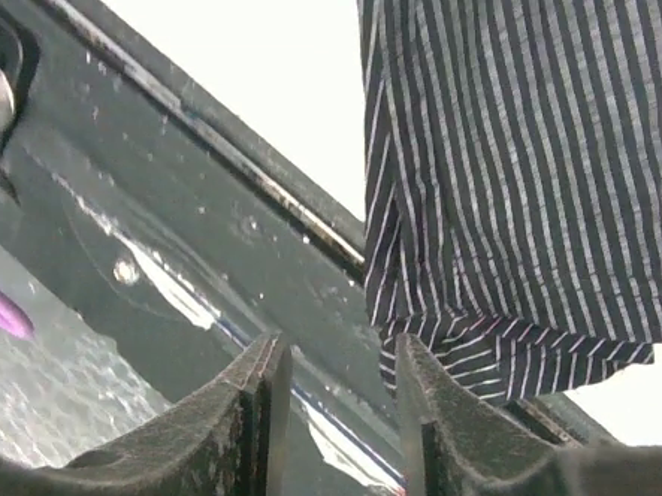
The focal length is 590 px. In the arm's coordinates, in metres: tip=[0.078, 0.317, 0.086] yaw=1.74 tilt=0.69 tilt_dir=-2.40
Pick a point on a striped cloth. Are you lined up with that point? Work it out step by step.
Striped cloth: pixel (522, 235)
Spot straight below the gripper: (434, 269)
Offset right in the image ≈ 0.031 m
Offset up in the image ≈ 0.016 m
Image right, in the arm's axes = (cos(yaw), sin(yaw)) = (cos(1.74), sin(1.74)) = (-0.168, 0.986)
Image up, in the arm's axes = (-sin(yaw), cos(yaw)) = (-0.986, -0.168)
Move = offset right × image right + offset up × image up = 0.031 × (-0.168, 0.986) + 0.016 × (-0.986, -0.168) = (-0.021, 0.028) m
Goal = tip + move = (0.078, 0.317) + (-0.021, 0.028) = (0.057, 0.345) m
Length of the move = √((-0.021)² + 0.028²) = 0.035 m
Lined up (within 0.02 m)? 0.035 ≥ 0.02, so no
